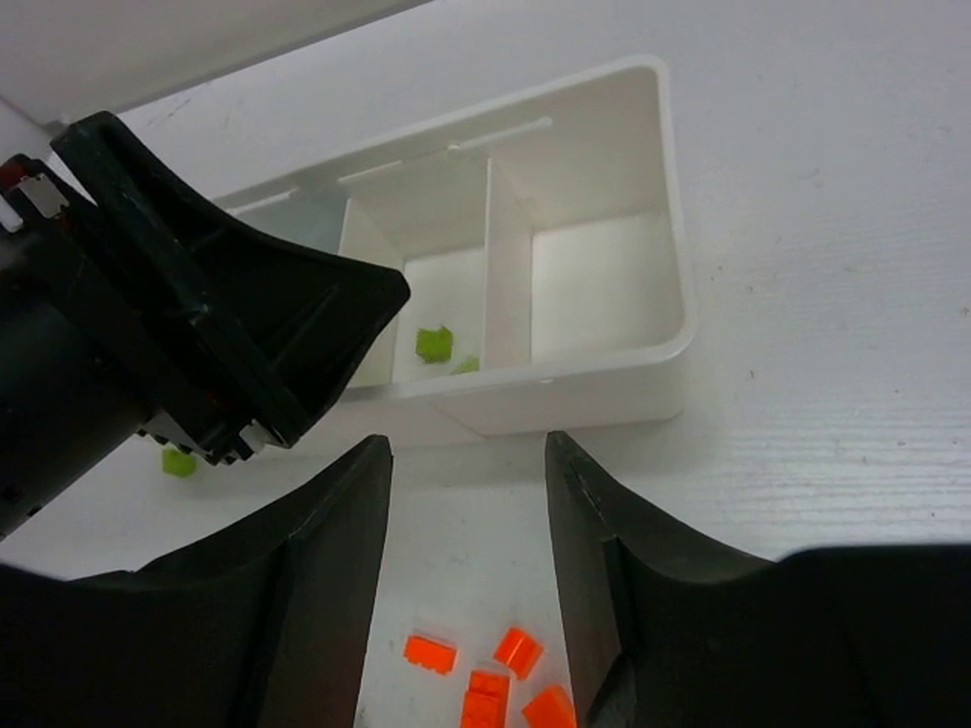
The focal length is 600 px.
Of the small smooth orange brick located at (551, 709) and the small orange lego located at (427, 652), which one is farther from the gripper's fingertips? Answer: small orange lego
From the camera's perspective, does the hand sit right or left of the lime green brick located at (179, 469)? Answer: right
In terms of distance from the camera, is the lime green brick located at (179, 469) closer or farther than the small smooth orange brick located at (551, 709)? Answer: farther
Using the small orange lego located at (427, 652) as the anchor, which vertical direction in the image is the lime green brick located at (179, 469)? Answer up or down. Answer: up
